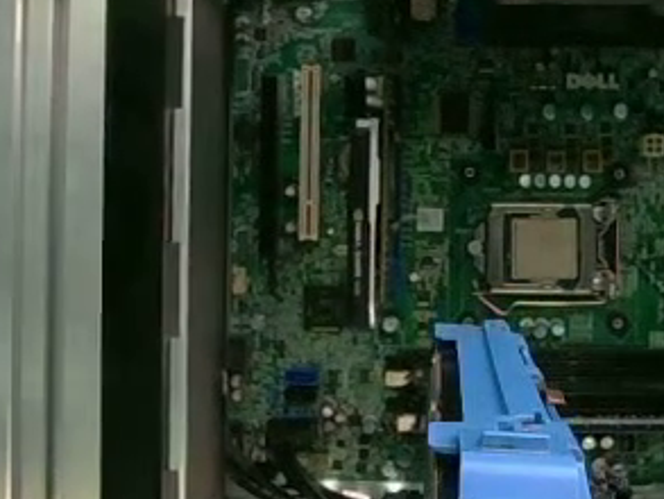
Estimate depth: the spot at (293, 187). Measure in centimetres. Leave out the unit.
44.8
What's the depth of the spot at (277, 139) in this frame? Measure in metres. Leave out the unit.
0.451
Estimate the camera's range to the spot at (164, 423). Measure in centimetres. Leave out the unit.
31.0
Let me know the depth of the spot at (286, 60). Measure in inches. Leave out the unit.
17.7
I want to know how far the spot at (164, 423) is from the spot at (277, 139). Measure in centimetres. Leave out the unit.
18.1
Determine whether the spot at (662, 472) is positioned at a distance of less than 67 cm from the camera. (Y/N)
Y
